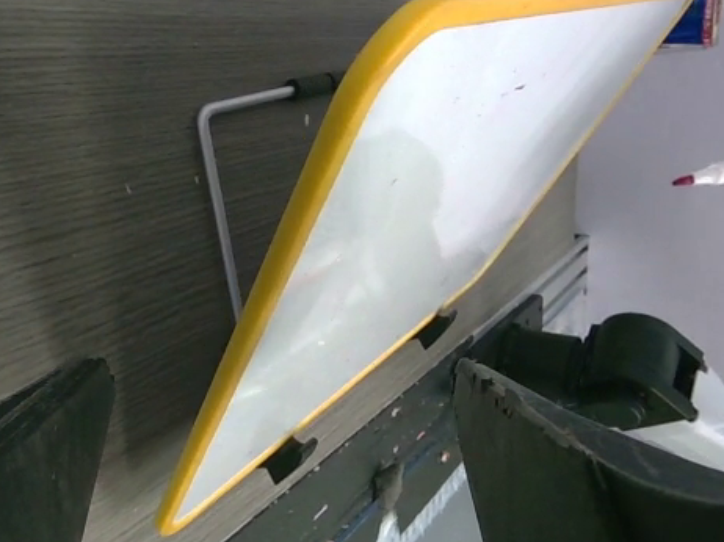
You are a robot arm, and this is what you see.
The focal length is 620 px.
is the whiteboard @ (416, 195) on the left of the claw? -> No
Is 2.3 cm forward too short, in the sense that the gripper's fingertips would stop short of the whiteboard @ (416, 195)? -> Yes
